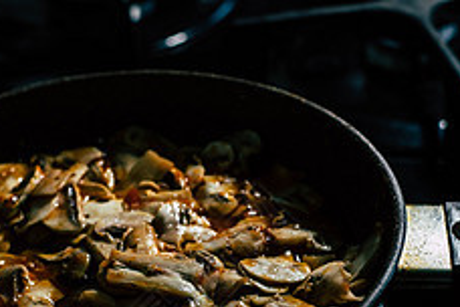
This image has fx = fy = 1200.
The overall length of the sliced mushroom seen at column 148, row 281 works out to 4.4cm.
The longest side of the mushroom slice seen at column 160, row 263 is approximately 4.2cm.
